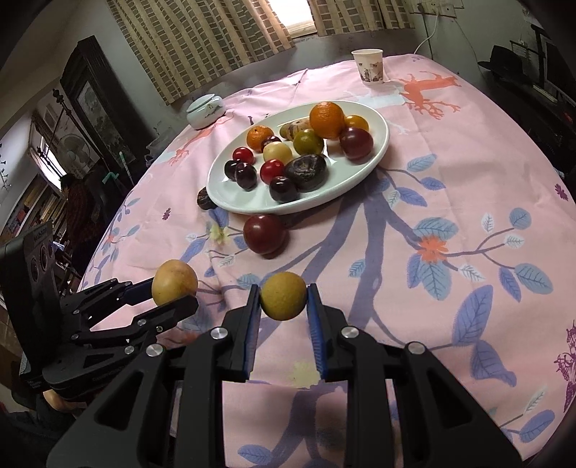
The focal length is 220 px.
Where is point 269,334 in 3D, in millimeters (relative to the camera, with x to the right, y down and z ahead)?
(-12, 79, 164)

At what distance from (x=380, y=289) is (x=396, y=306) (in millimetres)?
19

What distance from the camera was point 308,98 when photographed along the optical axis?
44.6 cm

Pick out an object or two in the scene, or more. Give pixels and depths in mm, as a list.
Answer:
- smaller yellow fruit (283, 296): 107 mm

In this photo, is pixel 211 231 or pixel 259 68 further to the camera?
pixel 259 68

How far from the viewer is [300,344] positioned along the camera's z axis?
152 mm

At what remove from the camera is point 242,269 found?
21.7cm

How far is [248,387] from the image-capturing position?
122 mm

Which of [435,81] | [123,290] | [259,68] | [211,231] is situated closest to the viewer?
[123,290]

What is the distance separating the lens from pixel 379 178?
21.8cm

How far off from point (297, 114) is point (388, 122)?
0.15 meters

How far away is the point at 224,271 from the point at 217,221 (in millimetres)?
88

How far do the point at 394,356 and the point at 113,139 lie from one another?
203.9cm

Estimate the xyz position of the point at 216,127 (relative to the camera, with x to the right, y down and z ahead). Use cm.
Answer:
(-18.4, -29.0, 52.3)

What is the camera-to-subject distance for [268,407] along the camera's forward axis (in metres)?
0.11

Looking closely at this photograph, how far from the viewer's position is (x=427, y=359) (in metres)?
0.05

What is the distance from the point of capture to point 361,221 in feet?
0.65

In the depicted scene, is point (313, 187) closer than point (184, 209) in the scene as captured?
Yes
